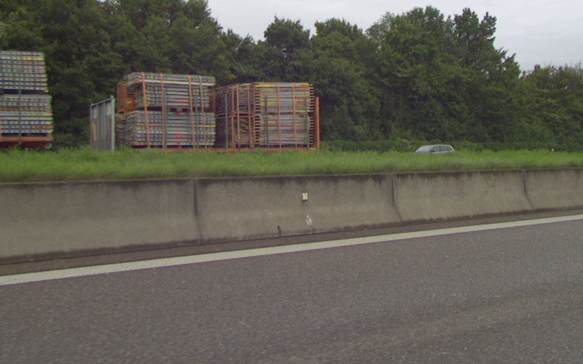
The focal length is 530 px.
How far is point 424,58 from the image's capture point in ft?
184

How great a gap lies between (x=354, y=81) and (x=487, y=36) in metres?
23.5

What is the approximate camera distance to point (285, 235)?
7.54 meters

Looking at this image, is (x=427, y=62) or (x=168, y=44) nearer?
(x=168, y=44)

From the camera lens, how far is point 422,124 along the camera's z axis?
54.0 meters

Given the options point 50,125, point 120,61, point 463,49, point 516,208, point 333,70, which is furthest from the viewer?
point 463,49

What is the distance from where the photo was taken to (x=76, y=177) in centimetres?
616

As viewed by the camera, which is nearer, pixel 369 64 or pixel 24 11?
pixel 24 11

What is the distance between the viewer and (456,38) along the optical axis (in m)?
62.8

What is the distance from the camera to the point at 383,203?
8.83 meters

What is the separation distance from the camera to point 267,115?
57.3 ft

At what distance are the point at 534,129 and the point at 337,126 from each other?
168 feet

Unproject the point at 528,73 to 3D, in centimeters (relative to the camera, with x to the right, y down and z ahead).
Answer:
(3106, -1383, 7205)

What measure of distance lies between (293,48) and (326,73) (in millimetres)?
3991

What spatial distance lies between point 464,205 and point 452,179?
0.47 meters

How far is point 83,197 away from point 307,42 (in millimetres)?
45055

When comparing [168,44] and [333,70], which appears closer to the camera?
[168,44]

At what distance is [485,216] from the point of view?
9762 mm

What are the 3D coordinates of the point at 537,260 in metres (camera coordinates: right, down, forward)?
(2.83, 0.85, 6.54)

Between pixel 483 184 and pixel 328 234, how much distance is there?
388 cm

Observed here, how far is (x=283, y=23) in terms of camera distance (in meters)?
49.3

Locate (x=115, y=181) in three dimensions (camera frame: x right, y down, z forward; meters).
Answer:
(-2.14, -0.01, 6.40)

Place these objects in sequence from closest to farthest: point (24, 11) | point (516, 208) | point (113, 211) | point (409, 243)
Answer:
1. point (113, 211)
2. point (409, 243)
3. point (516, 208)
4. point (24, 11)
